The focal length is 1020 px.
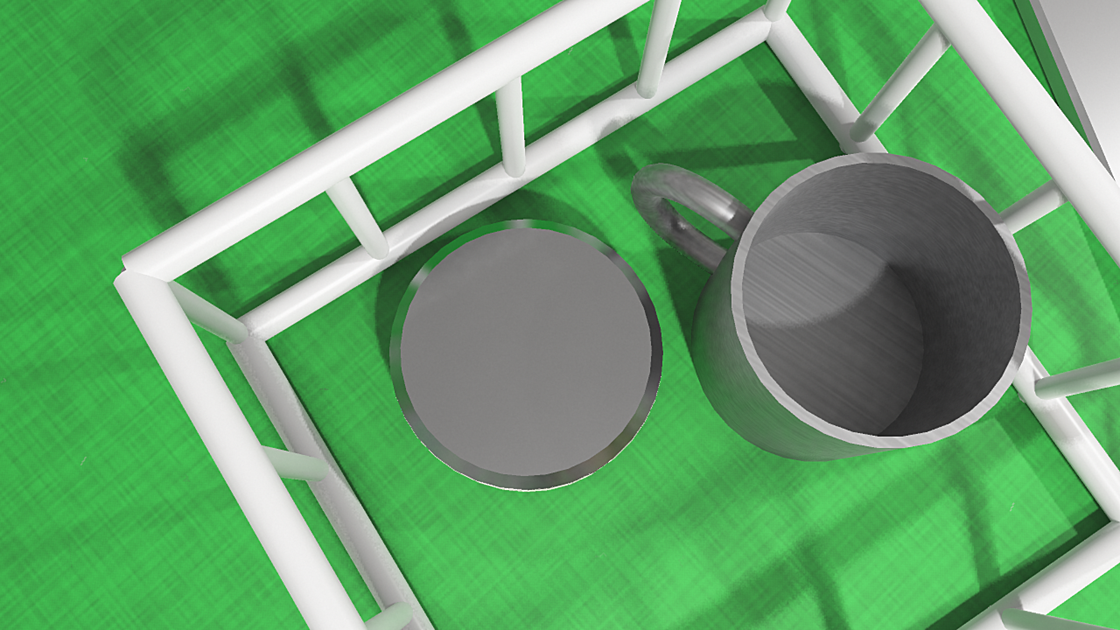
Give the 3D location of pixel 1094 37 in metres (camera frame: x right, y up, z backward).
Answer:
(0.189, 0.098, -0.359)

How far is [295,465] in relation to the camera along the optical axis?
282 mm

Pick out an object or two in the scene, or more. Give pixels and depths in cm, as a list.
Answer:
- mug (849, 304): 34.7 cm

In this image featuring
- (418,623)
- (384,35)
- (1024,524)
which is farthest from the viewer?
(384,35)

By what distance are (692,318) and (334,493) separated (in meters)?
0.133

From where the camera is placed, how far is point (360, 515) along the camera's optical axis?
0.325 metres

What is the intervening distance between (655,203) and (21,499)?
0.751ft

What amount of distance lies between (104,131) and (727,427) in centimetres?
24.1

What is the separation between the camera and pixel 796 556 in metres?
0.335

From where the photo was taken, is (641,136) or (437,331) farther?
(641,136)

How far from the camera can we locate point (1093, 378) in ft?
0.981

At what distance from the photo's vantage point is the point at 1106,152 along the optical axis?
0.350m

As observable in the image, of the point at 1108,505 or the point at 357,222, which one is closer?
the point at 357,222

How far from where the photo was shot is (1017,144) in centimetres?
36.3

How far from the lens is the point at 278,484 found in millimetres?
239

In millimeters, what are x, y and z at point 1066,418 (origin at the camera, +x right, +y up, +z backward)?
(165, -34, -332)

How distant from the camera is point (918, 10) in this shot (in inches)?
14.67

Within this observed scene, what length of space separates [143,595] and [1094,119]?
359mm
